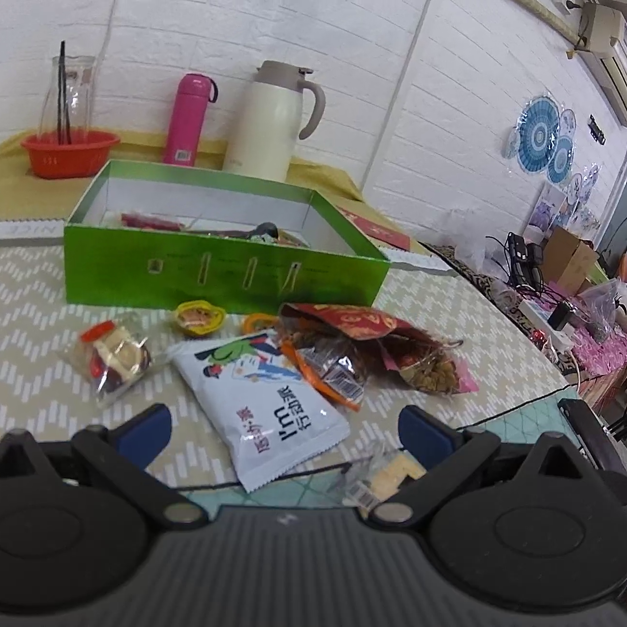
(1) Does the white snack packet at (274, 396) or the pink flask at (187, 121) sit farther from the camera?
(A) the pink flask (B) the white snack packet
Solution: A
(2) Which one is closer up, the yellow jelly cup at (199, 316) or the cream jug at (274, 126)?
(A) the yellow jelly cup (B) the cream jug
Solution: A
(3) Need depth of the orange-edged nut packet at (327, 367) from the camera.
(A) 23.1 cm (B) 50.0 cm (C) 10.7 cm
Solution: A
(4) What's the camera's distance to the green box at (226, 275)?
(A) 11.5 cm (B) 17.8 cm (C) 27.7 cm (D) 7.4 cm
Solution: C
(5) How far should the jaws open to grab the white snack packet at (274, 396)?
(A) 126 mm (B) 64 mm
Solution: B
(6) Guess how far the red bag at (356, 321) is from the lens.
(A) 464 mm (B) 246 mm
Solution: B
